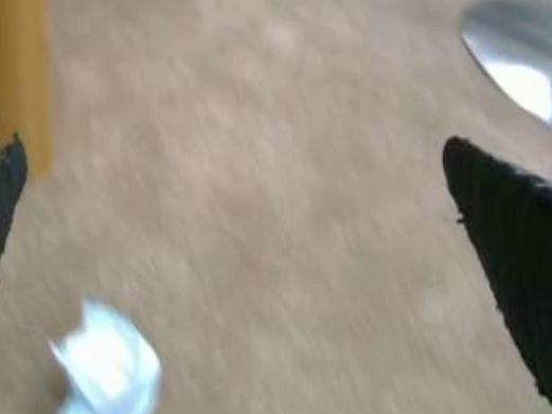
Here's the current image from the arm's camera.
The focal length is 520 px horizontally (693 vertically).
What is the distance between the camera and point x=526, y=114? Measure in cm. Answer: 96.6
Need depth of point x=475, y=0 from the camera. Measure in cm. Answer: 124.4
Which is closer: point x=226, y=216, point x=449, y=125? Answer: point x=226, y=216
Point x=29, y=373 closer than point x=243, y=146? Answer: yes
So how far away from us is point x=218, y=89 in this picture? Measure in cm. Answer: 82.4
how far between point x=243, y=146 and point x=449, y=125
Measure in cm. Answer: 36.0
